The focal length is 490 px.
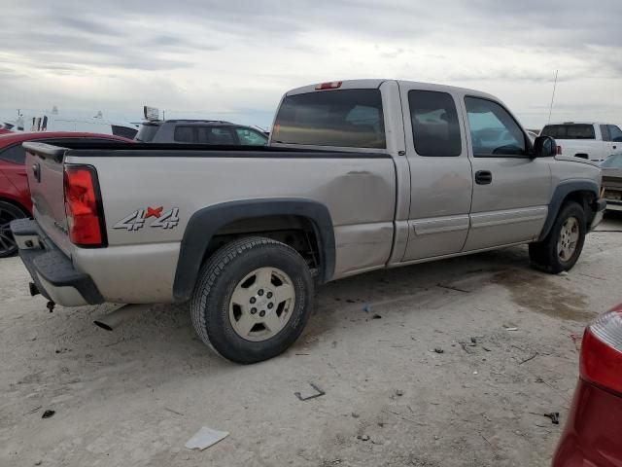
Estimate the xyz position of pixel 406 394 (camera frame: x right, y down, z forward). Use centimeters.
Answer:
(57, 96, 290)

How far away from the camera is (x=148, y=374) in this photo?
10.3 ft

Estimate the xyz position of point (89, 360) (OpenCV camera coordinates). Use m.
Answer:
(-1.49, 0.86, 3.28)

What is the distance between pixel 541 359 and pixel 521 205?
5.73 feet

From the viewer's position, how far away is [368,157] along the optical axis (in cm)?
347

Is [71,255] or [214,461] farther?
[71,255]

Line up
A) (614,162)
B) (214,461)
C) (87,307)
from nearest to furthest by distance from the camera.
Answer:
(214,461), (87,307), (614,162)

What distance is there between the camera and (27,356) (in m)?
3.30

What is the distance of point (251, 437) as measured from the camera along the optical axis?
250 centimetres

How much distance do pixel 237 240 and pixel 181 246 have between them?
0.42m

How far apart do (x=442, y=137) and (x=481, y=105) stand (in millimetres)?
737

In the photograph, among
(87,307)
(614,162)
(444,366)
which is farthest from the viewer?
(614,162)

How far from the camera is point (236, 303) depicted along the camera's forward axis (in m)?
3.03

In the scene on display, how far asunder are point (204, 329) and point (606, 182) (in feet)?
28.0

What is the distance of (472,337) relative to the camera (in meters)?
3.71

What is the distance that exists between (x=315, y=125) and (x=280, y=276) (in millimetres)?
1710

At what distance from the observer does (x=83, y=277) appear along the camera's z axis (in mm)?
2604

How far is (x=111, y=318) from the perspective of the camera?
2.98 m

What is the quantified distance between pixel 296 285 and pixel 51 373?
1659 mm

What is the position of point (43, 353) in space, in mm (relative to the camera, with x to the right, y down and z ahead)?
(-1842, 826, 3348)

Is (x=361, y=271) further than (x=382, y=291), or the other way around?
(x=382, y=291)

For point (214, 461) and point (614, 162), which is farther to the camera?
point (614, 162)

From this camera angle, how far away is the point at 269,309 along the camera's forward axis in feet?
10.4
